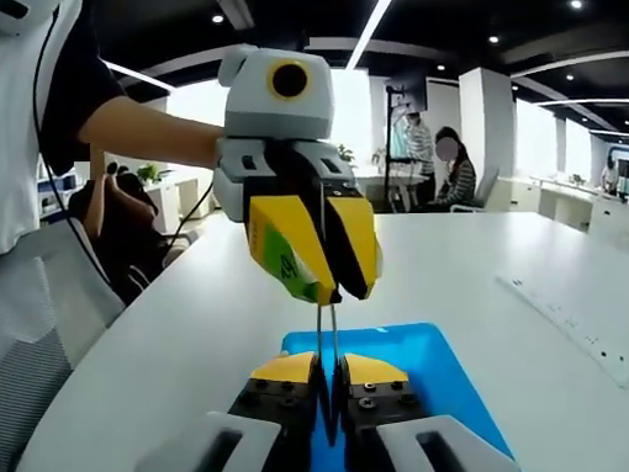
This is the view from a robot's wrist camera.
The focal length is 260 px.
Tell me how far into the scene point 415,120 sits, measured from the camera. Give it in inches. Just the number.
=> 70.5
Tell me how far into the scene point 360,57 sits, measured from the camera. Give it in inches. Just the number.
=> 135.3
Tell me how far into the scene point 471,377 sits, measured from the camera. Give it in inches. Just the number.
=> 7.0
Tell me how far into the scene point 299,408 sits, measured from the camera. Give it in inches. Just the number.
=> 2.6
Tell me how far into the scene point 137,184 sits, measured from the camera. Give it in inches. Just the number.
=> 41.7
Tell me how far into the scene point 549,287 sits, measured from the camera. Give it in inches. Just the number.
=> 11.2
